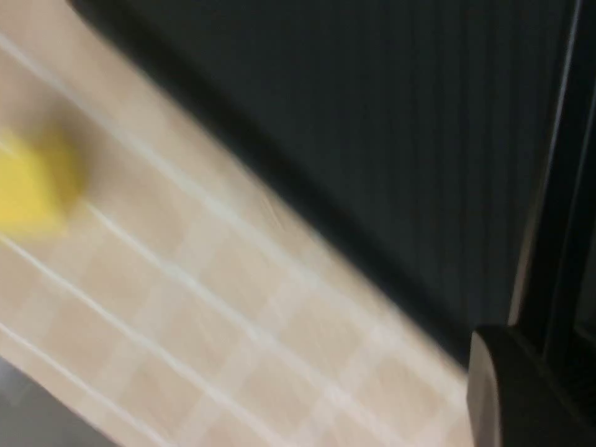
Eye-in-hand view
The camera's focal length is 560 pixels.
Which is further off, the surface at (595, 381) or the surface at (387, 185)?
The surface at (387, 185).
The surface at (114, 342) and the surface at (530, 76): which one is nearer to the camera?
The surface at (530, 76).
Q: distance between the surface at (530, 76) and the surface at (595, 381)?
7.2 inches.
